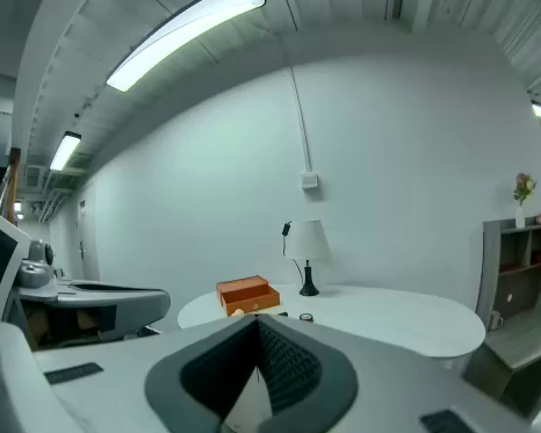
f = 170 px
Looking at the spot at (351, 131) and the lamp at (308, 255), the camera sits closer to the lamp at (308, 255).
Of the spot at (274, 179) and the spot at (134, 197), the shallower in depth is the spot at (274, 179).
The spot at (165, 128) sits 142.8 cm from the camera.
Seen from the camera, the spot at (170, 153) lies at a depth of 138.4 cm.
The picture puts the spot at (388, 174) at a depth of 83.3 cm.
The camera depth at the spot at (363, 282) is 85.4 cm.
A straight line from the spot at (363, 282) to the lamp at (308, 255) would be 40.2 cm long.
